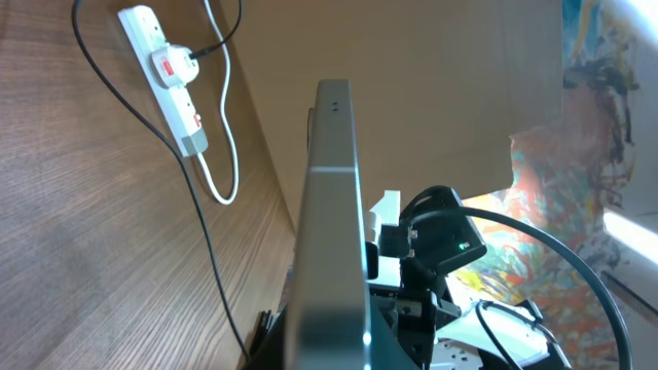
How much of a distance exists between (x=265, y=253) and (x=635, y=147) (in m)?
3.061

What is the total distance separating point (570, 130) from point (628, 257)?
1267 mm

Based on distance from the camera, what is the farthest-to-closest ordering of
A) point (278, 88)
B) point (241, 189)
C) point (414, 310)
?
point (278, 88)
point (241, 189)
point (414, 310)

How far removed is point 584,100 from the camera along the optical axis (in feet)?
7.888

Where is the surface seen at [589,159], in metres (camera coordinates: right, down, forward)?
(2.009, -0.202, 2.548)

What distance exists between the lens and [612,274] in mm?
2907

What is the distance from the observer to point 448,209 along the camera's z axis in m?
0.273

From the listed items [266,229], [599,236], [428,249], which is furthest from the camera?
[599,236]

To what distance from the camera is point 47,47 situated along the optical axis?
0.305 metres

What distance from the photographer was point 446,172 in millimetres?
937

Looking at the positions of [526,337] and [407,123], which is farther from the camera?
[407,123]

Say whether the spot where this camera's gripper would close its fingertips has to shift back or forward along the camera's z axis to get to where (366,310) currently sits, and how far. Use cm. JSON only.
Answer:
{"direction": "back", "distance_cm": 3.5}

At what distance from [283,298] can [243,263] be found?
0.210 metres

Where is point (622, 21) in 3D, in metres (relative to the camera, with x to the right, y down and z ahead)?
(1.948, -1.097, 2.197)

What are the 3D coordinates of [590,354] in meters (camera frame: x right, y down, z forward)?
(2.510, 1.618, 3.170)

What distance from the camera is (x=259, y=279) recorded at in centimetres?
66.5

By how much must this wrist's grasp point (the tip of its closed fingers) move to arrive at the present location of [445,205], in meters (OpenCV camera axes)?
(0.098, -0.018, 0.184)

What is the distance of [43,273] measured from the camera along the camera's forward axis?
257 mm

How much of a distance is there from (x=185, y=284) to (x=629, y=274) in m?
3.660

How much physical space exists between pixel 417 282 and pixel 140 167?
1.101 ft

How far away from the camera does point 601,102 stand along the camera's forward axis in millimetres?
2404

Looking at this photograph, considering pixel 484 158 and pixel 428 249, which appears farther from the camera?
pixel 484 158

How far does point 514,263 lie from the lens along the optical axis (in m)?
2.828

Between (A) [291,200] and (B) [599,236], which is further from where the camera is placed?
(B) [599,236]

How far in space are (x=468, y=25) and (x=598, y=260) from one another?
3.049 metres

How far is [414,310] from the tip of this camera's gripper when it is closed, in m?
0.155

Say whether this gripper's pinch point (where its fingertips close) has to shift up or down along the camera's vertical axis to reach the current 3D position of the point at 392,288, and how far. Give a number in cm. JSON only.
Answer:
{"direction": "down", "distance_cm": 3.8}
